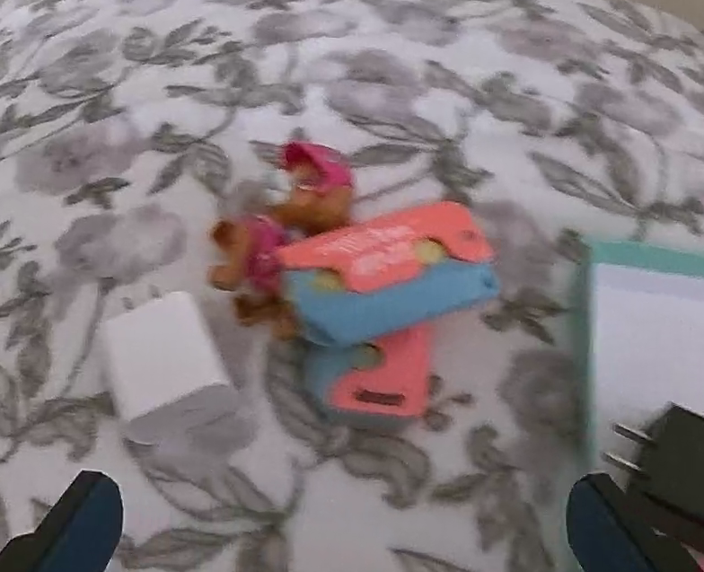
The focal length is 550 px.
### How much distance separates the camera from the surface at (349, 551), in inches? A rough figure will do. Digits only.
7

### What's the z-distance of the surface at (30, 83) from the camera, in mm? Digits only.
320

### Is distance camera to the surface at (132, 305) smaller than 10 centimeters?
no

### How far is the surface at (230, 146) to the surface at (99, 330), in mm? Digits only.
113

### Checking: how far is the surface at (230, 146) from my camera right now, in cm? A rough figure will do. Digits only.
27

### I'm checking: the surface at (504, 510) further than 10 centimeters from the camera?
yes

